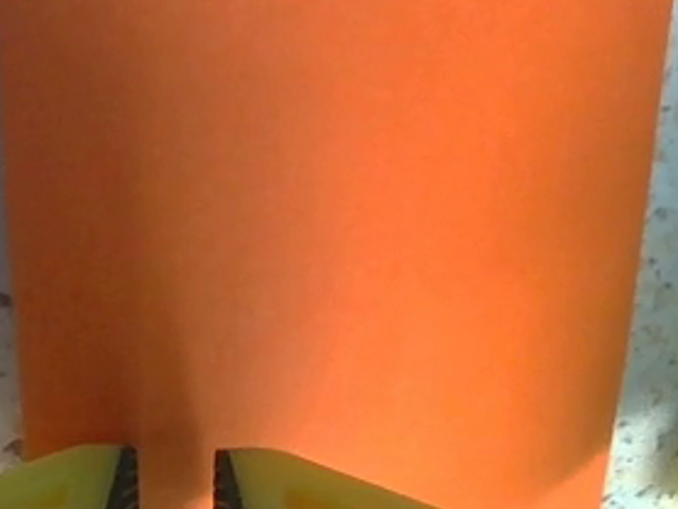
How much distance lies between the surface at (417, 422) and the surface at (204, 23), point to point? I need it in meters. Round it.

0.06 metres

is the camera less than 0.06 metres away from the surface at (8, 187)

No

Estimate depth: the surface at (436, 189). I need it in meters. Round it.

0.12 metres

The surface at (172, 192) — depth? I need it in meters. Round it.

0.10 metres

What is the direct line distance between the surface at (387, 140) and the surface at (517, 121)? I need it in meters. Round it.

0.02 metres

